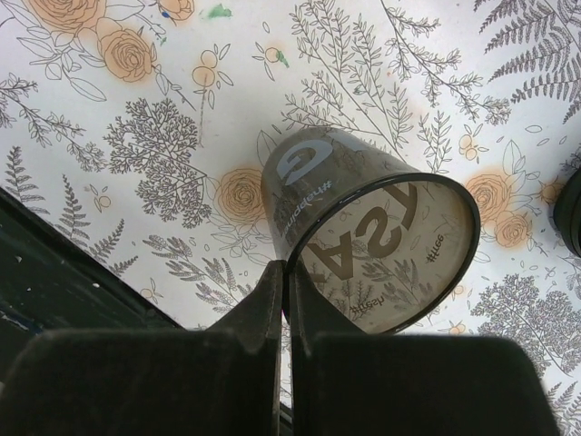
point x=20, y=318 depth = 26 cm
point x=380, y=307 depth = 17 cm
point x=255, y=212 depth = 24 cm
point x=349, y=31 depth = 21 cm
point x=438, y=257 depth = 17 cm
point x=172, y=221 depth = 24 cm
